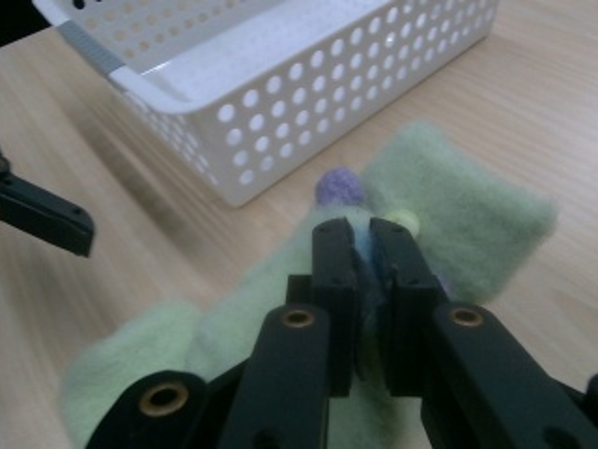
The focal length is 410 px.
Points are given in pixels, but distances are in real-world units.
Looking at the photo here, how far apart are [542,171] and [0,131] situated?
1.335 feet

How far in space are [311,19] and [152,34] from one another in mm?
145

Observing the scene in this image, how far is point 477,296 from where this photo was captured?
125 millimetres

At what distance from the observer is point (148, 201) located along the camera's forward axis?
0.270 m

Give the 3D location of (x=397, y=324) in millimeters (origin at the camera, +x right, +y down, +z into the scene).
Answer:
(18, 18, 72)

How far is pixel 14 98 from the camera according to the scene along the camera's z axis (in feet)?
1.215

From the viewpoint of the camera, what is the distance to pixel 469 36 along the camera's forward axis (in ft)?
1.015

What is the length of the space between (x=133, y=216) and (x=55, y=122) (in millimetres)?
142

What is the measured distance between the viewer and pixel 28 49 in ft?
1.376

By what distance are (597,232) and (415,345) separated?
19.6 cm

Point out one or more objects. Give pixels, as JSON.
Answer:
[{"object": "fuzzy pale-green sock", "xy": [466, 212]}]

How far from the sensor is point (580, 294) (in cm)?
19.1

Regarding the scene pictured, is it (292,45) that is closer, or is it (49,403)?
(49,403)

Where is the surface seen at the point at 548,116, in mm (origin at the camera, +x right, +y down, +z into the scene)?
(169, -73, 265)

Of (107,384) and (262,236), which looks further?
(262,236)

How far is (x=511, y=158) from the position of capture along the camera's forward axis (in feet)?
0.815

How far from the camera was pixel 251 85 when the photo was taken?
19.6cm

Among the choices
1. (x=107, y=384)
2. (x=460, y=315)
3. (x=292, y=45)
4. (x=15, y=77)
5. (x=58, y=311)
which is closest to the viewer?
(x=460, y=315)
